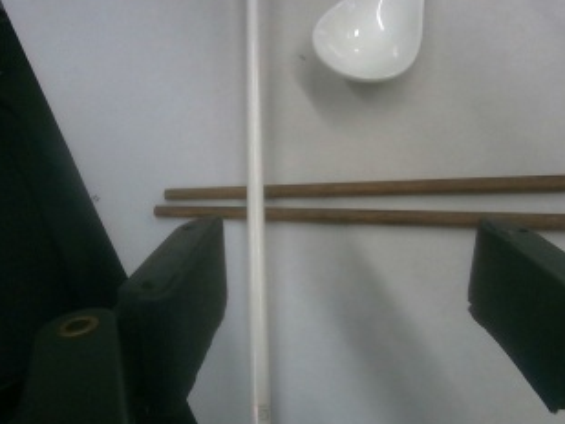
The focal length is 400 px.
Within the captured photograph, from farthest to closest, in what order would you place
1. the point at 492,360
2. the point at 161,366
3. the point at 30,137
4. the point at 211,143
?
the point at 30,137
the point at 211,143
the point at 492,360
the point at 161,366

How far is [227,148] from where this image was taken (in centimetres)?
17.1

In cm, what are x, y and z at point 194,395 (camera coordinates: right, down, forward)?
(-3.2, 6.8, 15.0)

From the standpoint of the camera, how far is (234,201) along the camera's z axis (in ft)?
0.538

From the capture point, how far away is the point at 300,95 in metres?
0.173

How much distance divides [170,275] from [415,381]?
0.112 metres

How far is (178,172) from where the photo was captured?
0.170 metres

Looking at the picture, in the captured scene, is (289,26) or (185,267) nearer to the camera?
(185,267)

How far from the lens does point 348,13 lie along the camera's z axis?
0.544 feet

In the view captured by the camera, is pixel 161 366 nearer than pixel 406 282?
Yes

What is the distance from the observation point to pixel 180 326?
7.0 centimetres

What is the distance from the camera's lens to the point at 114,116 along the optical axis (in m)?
0.179

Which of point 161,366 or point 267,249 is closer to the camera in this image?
point 161,366

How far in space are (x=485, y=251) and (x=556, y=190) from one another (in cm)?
9.3

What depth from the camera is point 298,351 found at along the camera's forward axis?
0.150 metres

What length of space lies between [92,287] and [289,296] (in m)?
0.092

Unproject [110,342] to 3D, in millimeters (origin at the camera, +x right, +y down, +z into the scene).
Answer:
(-25, 19, 61)

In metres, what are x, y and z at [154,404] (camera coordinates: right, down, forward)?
(-0.021, 0.032, 0.068)

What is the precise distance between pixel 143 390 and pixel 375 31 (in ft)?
0.506

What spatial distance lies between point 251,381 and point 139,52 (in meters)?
0.150

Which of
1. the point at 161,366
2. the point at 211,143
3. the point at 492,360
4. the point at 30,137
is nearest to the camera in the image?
the point at 161,366

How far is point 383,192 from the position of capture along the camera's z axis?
15.9 centimetres

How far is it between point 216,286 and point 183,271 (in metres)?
0.018
